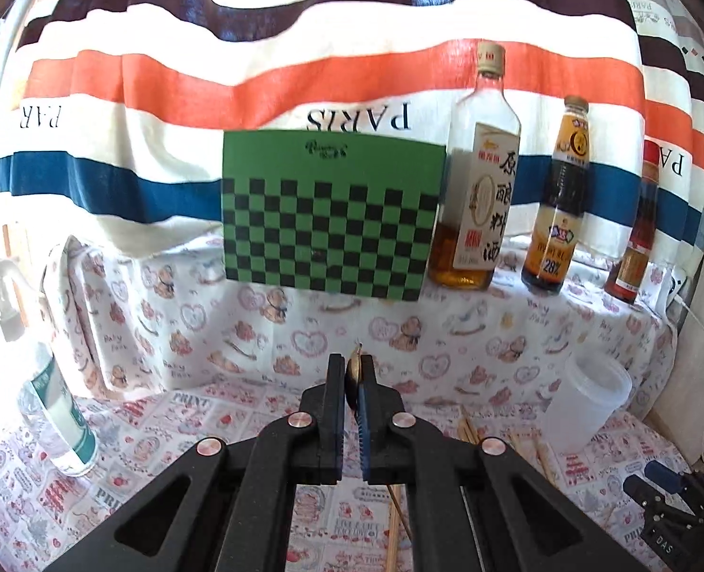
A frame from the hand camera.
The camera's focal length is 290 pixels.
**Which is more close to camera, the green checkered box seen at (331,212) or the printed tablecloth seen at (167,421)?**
The green checkered box is nearer the lens.

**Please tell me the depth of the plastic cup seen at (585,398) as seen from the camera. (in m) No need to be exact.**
It's roughly 0.21m from the lens.

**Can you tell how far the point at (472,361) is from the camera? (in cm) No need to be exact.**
I'd estimate 30cm.

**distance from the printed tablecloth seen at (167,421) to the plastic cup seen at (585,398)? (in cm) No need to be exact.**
45cm or so.

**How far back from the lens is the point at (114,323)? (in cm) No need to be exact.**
31cm.

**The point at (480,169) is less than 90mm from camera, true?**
No.

